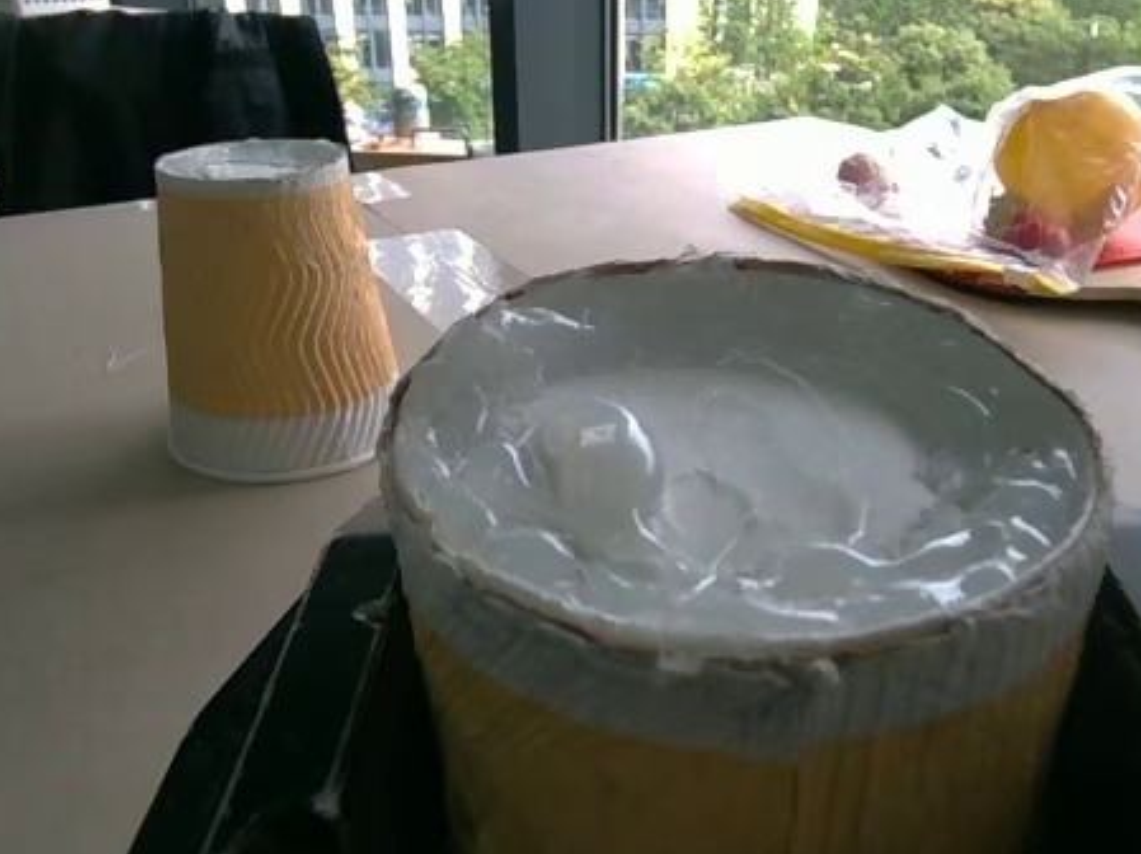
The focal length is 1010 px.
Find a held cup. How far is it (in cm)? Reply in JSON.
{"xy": [738, 542], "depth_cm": 6.4}
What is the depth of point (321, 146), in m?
0.30
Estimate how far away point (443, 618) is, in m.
0.06
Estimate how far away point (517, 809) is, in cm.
6.2
